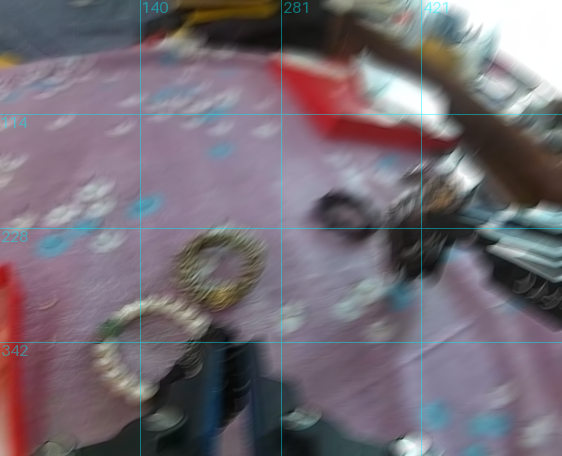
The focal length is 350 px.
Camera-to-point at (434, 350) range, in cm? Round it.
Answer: Approx. 23 centimeters.
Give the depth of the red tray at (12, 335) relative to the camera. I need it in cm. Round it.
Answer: Approx. 14 centimeters.
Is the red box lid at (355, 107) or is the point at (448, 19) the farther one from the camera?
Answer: The point at (448, 19).
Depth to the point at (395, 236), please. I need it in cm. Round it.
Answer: Approx. 23 centimeters.
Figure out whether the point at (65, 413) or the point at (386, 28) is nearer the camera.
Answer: The point at (65, 413).
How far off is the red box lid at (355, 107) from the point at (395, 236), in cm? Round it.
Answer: Approx. 26 centimeters.
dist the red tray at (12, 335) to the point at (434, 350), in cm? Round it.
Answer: Approx. 28 centimeters.
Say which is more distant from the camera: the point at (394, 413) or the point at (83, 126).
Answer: The point at (83, 126).
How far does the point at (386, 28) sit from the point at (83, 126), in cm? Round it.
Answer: Approx. 89 centimeters.
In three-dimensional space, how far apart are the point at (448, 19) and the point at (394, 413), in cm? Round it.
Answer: Approx. 100 centimeters.
